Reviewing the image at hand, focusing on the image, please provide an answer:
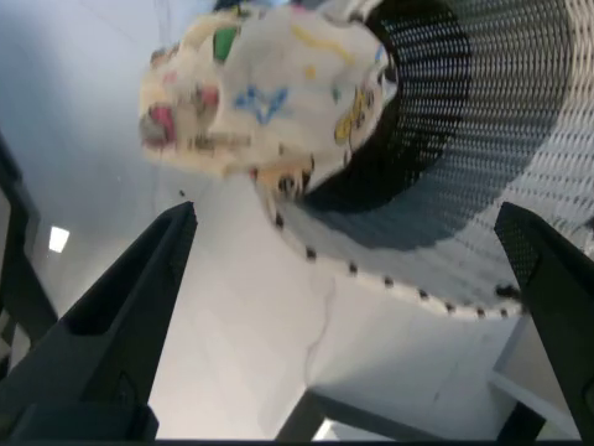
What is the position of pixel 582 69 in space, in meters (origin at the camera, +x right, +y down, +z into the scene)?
(0.398, -0.213, 0.533)

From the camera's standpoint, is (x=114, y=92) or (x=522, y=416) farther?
(x=522, y=416)

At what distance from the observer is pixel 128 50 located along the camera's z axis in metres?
0.60

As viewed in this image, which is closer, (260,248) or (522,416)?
(260,248)

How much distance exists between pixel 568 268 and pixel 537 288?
0.086ft

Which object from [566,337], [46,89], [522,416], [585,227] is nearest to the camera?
[566,337]

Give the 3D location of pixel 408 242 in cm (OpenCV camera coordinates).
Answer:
(14.7, 2.4, 51.7)

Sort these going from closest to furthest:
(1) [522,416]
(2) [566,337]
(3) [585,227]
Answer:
(2) [566,337] < (3) [585,227] < (1) [522,416]

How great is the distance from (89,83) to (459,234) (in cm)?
56.4

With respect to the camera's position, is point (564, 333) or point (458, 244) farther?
point (458, 244)

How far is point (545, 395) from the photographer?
1114mm

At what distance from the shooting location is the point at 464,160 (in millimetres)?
630

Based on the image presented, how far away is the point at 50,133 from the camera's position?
0.59 metres

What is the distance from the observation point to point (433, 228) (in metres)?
0.55

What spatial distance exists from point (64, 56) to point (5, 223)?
296mm

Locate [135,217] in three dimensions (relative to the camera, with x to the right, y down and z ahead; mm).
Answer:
(-262, -10, 661)

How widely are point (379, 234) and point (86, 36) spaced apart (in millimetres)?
500

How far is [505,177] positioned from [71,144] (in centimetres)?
63.7

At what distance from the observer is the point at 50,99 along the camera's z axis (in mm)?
577

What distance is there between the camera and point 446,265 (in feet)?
1.49

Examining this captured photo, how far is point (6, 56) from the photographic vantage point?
548 millimetres

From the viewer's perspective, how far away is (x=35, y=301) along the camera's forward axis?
0.44 metres

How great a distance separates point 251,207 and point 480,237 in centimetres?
40.7
